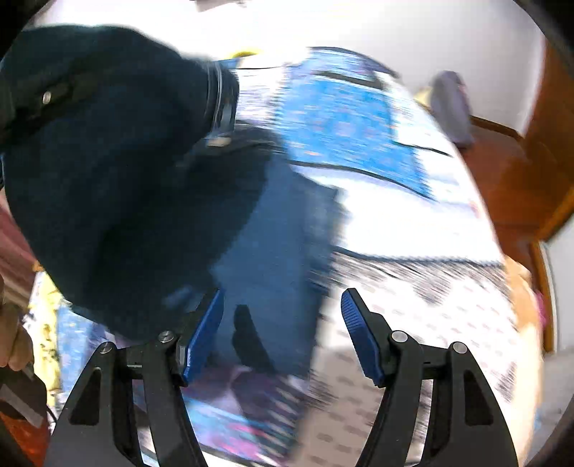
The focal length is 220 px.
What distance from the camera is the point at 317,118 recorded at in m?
0.339

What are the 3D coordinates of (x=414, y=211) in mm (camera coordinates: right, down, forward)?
(164, -31, 234)

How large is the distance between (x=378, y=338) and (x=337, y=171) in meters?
0.233

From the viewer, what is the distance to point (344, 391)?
13.6 cm

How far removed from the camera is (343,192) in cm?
25.2

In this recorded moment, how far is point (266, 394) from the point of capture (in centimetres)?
13.1

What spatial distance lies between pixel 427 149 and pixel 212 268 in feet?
1.266

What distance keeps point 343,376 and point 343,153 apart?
289 millimetres

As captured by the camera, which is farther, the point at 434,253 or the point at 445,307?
the point at 434,253

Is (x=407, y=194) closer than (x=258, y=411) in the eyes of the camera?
No

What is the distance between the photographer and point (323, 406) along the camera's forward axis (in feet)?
0.426

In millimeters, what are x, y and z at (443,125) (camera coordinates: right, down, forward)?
(885, -605, 837)

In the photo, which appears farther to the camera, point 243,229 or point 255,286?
point 243,229

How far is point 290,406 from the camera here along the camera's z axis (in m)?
0.128

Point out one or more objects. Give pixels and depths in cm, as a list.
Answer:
- patchwork quilt (344, 119): 33.6 cm

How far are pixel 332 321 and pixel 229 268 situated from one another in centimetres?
9.9

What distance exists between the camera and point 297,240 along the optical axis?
0.666 feet

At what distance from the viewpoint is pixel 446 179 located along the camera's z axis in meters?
0.270
